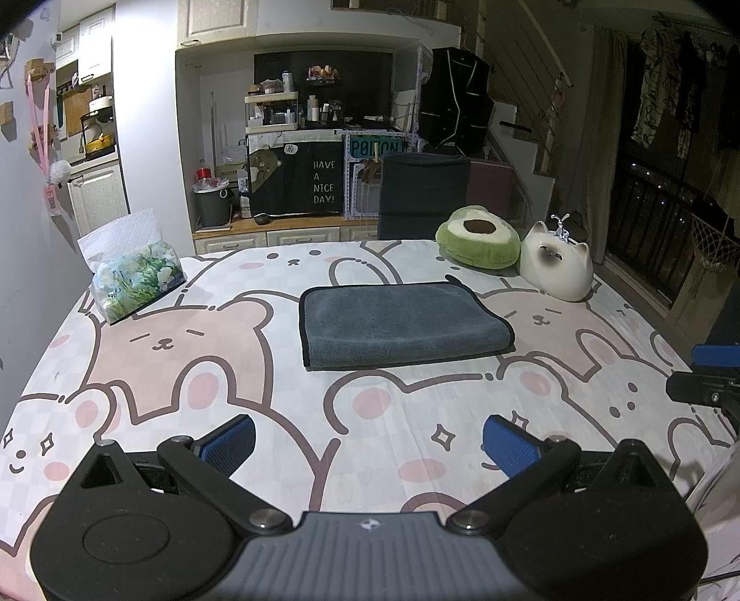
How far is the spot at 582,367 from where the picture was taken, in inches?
18.1 in
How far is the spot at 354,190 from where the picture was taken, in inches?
80.5 in
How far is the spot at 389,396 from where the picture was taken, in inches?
16.0 in
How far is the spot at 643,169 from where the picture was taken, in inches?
77.0 in
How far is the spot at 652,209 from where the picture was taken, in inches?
79.0 in
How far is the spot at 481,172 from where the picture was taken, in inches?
71.9 in
